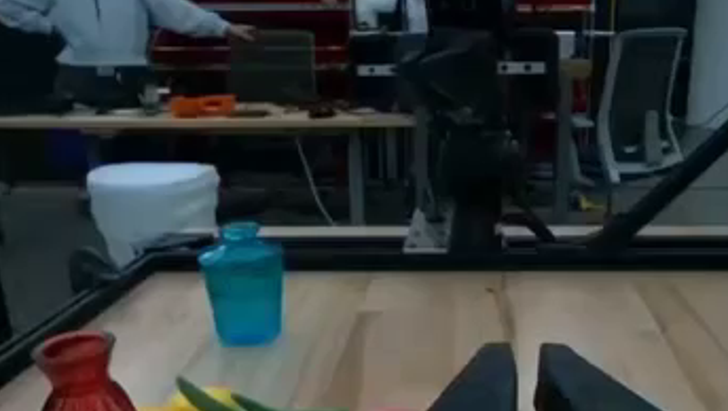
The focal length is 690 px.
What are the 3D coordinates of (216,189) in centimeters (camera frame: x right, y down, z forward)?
(-55.1, -5.4, 276.4)

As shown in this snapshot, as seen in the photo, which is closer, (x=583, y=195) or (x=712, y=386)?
(x=712, y=386)

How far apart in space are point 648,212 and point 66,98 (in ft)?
11.107

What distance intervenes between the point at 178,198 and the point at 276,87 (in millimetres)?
1048

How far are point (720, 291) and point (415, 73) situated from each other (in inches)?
15.31

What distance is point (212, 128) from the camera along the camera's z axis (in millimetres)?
3021

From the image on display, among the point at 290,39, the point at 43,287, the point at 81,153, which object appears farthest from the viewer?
the point at 81,153

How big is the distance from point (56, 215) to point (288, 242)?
151.01 inches

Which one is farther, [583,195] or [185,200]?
[583,195]

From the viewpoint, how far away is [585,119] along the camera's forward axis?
3351mm

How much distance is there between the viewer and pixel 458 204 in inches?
29.76

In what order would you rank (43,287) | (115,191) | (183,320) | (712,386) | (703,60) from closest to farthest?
1. (712,386)
2. (183,320)
3. (115,191)
4. (43,287)
5. (703,60)

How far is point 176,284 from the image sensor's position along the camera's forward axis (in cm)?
77.8

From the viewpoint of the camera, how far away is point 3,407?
0.531m

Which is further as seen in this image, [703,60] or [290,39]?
[703,60]

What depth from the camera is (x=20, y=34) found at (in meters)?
4.029

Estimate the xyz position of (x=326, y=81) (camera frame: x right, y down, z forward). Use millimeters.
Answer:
(-171, -616, 3585)

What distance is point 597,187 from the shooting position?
341.5cm

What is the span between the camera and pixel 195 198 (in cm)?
265.9

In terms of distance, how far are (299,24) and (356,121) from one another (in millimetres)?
1216

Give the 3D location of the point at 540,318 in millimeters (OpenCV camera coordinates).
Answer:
(164, 105, 618)

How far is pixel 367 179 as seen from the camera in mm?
3532

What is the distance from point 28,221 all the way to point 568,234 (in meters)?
4.038
